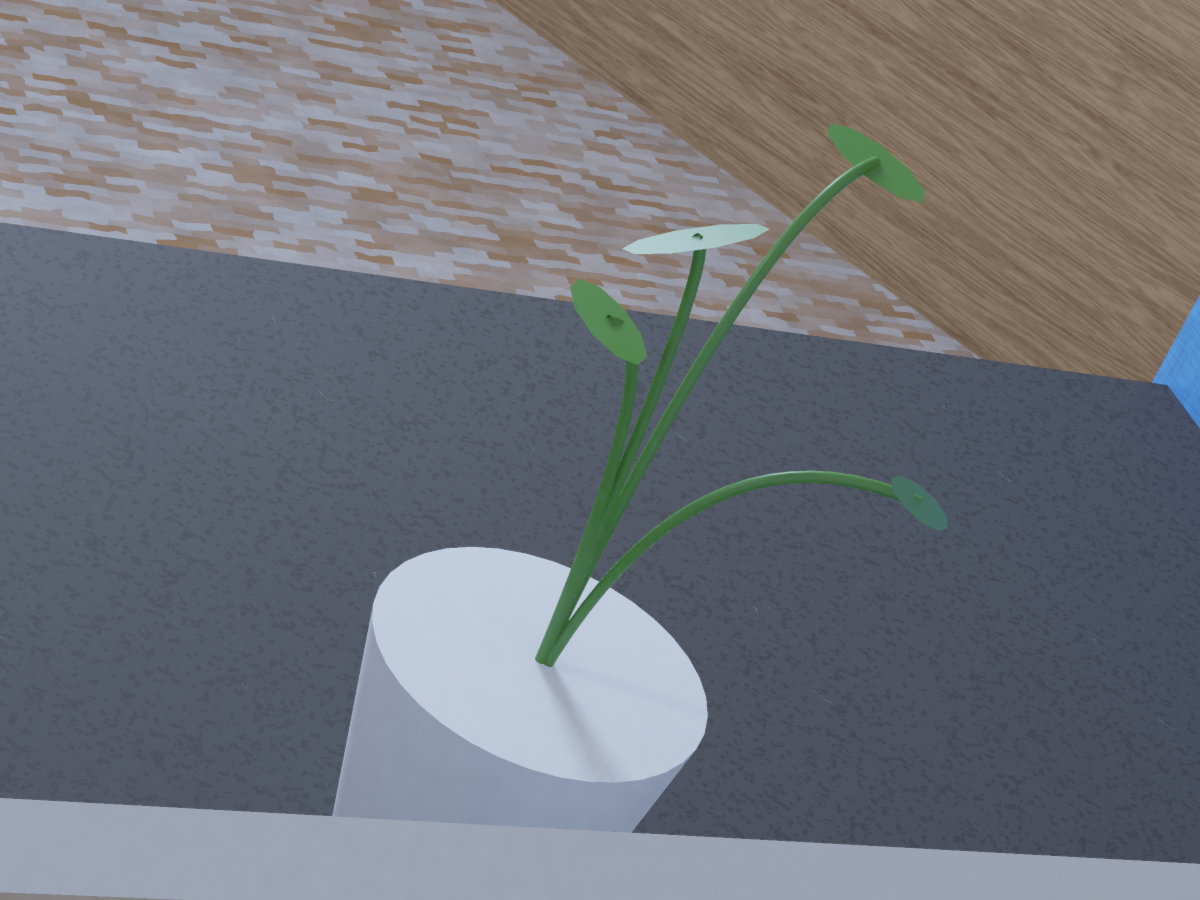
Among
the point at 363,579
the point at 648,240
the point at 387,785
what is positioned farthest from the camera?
the point at 363,579

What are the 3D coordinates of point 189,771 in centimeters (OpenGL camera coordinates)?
(-14.5, -11.4, -112.6)

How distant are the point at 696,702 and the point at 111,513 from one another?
0.277m

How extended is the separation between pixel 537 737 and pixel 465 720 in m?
0.025

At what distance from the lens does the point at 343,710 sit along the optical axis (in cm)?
118.6

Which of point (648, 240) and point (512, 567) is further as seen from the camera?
point (512, 567)

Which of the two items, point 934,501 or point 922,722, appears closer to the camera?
point 934,501

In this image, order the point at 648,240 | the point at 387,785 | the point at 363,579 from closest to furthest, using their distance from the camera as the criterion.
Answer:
the point at 648,240 → the point at 387,785 → the point at 363,579

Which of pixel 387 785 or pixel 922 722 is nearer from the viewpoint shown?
pixel 387 785

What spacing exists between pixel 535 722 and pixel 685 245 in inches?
6.77

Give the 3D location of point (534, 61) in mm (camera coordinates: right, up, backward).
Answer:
(-77, 456, -3728)

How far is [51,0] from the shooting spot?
11.207 ft

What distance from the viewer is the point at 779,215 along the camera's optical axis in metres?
3.631

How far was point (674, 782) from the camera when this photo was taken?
1224 mm

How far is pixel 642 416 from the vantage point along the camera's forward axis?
101.2 centimetres

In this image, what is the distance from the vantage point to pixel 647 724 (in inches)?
41.72

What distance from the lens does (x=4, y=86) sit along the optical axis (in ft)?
10.591

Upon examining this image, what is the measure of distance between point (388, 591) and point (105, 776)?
0.418ft

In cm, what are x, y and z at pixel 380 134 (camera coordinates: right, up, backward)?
(-23.7, 34.1, -343.9)

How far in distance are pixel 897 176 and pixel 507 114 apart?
101.72 inches

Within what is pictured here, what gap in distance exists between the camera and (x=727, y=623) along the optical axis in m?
1.328

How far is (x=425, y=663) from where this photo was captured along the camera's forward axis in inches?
41.04

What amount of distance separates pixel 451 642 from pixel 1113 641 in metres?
0.467
